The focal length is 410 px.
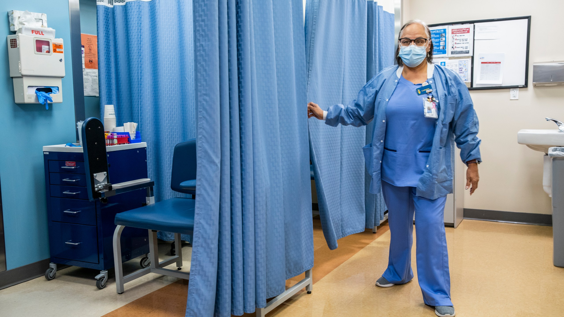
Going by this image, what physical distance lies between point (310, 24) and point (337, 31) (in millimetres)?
309

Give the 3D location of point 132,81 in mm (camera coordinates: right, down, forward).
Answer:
(-1123, -576, 3105)

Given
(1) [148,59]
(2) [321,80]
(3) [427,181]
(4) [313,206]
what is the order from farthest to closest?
(4) [313,206], (1) [148,59], (2) [321,80], (3) [427,181]

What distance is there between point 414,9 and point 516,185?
76.7 inches

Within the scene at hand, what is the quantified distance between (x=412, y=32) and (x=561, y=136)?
1.40m

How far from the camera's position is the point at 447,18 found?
3967 mm

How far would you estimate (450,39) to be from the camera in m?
3.94

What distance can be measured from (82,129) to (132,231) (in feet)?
2.62

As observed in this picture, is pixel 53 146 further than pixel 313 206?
No

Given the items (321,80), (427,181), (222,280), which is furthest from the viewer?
(321,80)

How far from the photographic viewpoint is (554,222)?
8.95 feet

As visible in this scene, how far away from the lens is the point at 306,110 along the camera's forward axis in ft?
7.31

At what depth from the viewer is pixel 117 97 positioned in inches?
125

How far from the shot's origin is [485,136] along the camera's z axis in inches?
153

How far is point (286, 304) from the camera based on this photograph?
7.32ft

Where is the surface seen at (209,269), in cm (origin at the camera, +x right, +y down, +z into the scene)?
(-29, 45, 167)

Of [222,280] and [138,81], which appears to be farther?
[138,81]

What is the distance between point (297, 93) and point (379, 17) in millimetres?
1387

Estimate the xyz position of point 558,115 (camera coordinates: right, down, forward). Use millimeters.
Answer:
(2401, -378, 3594)

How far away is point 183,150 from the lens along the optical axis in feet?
8.91

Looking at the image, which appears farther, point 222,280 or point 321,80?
point 321,80

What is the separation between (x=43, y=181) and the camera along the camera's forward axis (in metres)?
2.77

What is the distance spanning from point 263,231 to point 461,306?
1.18m
